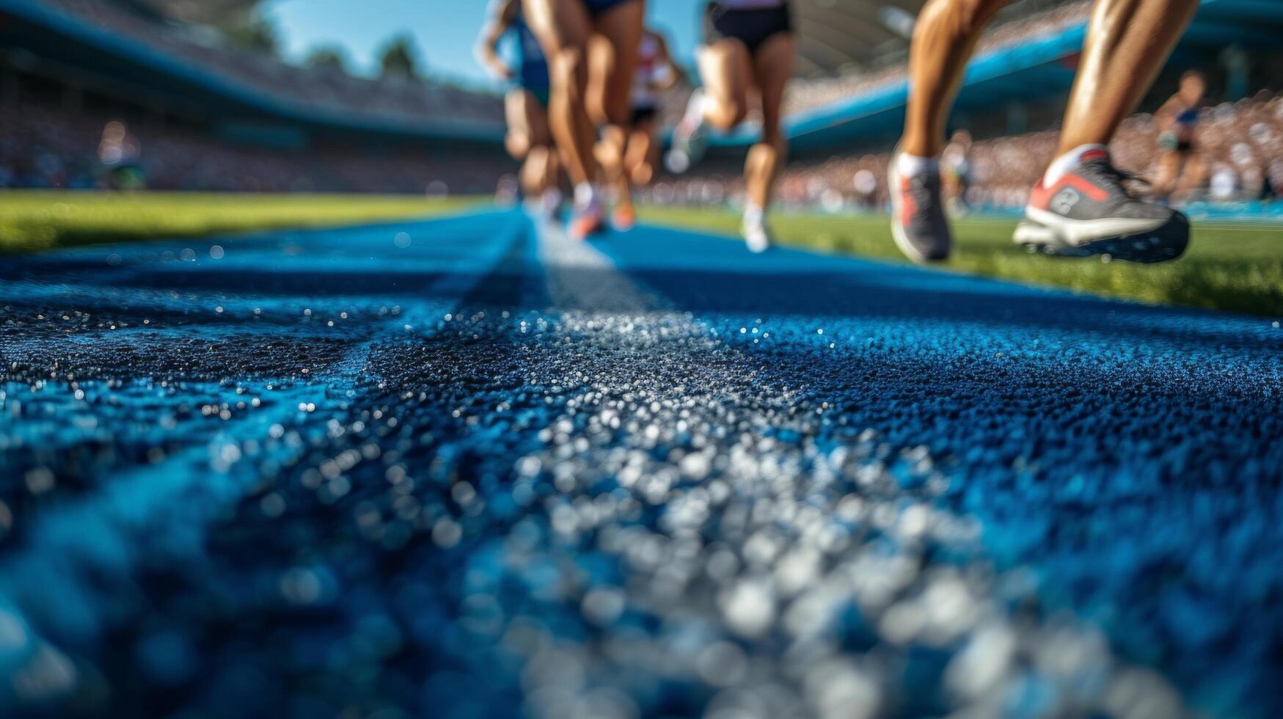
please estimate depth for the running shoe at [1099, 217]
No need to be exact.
135 centimeters
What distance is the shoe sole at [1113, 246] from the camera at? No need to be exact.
136 centimeters
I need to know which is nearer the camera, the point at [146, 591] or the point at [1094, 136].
the point at [146, 591]
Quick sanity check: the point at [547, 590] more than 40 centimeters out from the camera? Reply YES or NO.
YES
